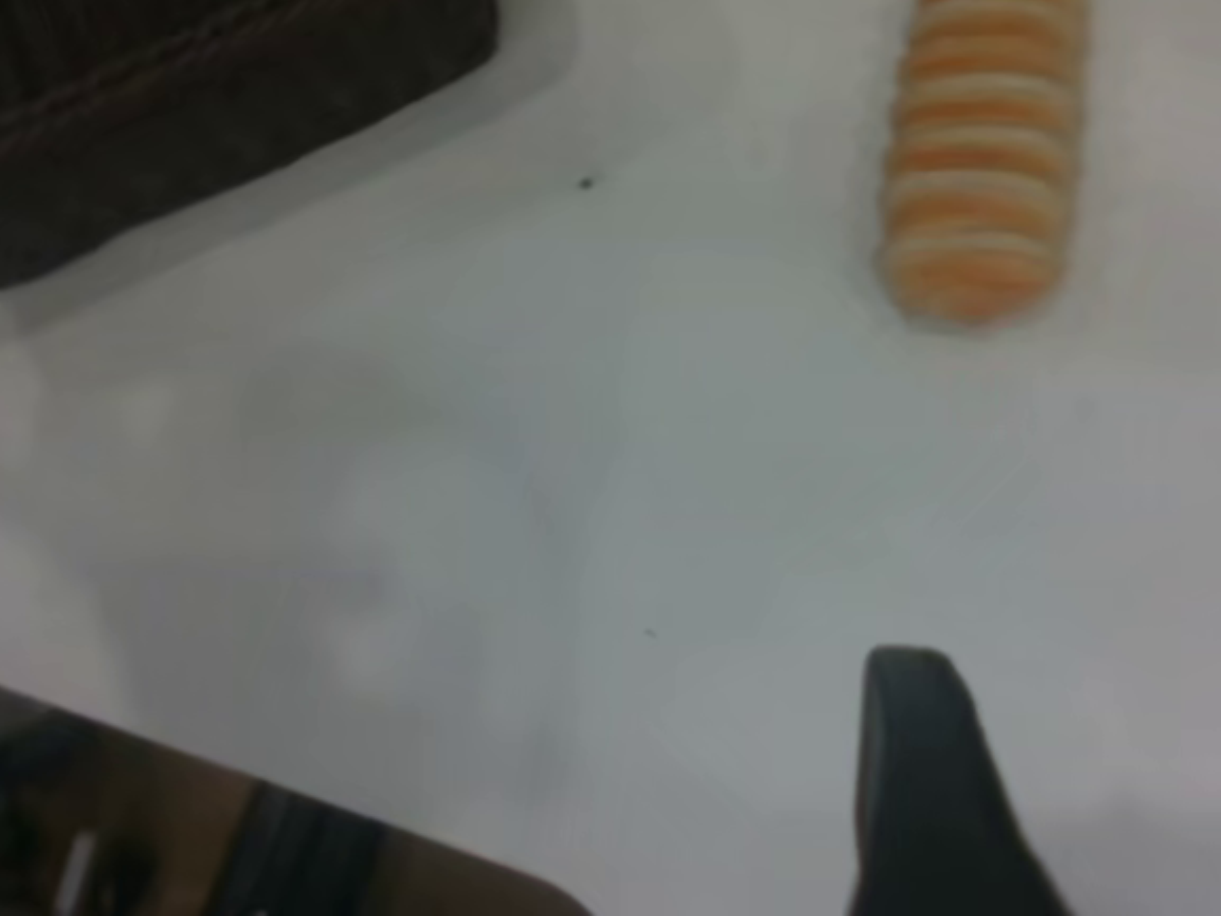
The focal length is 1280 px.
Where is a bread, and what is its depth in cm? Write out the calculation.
Location: (982, 121)
Edges: (891, 111), (1080, 133)
Apparent size = sqrt((1080 - 891)^2 + (133 - 111)^2) = 190 px
Actual size: about 6.3 cm
Depth = focal length * actual size / apparent size = 1280 * 6.3 / 190 = 42.4 cm
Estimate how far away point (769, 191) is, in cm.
48.1
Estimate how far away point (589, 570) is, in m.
0.450
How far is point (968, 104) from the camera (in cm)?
43.1
